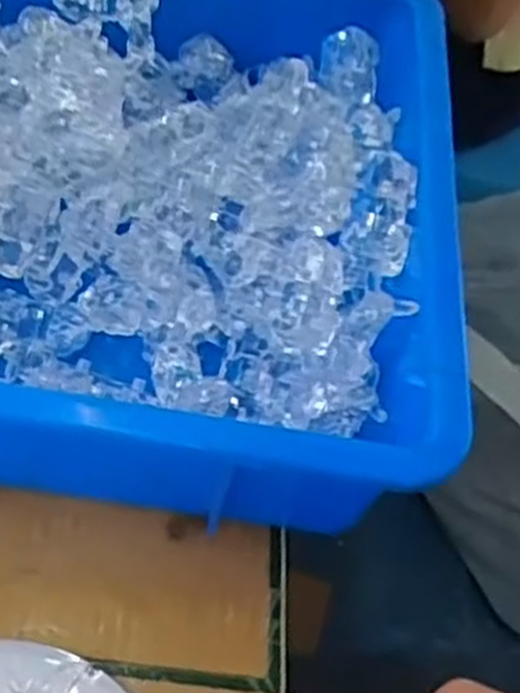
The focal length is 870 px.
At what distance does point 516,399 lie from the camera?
36.66 inches

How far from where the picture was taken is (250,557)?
1.200 ft

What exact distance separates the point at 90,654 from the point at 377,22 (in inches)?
12.44

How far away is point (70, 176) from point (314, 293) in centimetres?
12.6

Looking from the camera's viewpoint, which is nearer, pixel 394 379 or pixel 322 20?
pixel 394 379

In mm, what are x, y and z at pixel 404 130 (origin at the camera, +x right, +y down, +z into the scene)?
(63, -97, 414)

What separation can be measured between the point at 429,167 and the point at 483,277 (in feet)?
2.11

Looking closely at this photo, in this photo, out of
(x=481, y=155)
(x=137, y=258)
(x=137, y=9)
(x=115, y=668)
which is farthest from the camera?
(x=481, y=155)

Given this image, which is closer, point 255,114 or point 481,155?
point 255,114

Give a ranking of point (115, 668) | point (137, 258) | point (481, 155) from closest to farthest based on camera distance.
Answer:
point (115, 668)
point (137, 258)
point (481, 155)

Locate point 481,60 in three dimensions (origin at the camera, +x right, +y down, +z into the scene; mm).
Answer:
(199, -262, 856)

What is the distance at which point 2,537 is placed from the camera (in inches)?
13.80

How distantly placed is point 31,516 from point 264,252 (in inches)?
5.83

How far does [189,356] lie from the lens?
1.283ft

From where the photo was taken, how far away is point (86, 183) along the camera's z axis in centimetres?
39.5

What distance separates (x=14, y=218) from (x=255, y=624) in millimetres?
213

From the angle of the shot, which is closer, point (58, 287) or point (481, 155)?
point (58, 287)

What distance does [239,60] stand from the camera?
455 mm

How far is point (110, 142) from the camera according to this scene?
0.39 metres

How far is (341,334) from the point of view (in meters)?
0.36

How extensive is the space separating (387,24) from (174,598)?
0.28 m

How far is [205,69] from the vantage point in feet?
1.48

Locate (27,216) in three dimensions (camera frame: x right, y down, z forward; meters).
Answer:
(-0.110, -0.061, 0.404)
